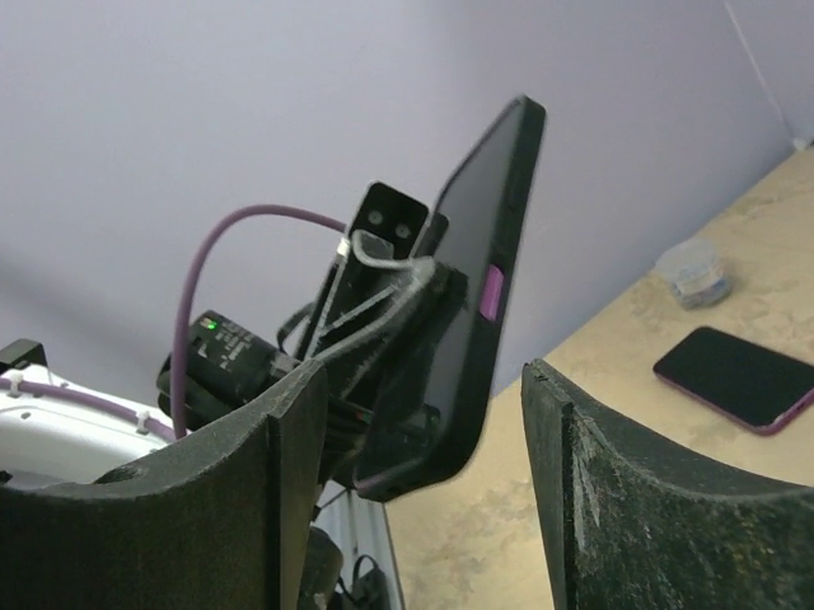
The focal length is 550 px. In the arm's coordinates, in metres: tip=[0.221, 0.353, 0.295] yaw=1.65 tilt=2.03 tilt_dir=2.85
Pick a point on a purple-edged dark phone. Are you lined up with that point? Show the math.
Purple-edged dark phone: pixel (751, 381)
Spot straight below the gripper: (439, 389)
Error right in the picture ≈ 0.134 m
Error up in the picture ≈ 0.267 m
Picture right, in the arm's axes = (cos(yaw), sin(yaw)) = (cos(1.65), sin(1.65)) = (-0.079, 0.997)
Picture up, in the arm's axes = (-sin(yaw), cos(yaw)) = (-0.997, -0.079)
Move = error right * picture right + error up * picture up = 0.134 * (-0.079, 0.997) + 0.267 * (-0.997, -0.079) = (-0.277, 0.113) m
New position = tip + move = (0.221, 0.353) + (-0.277, 0.113) = (-0.056, 0.466) m
Distance to move = sqrt((-0.277)^2 + 0.113^2) = 0.299 m
Lined up (within 0.02 m)? 0.299 >= 0.02, so no
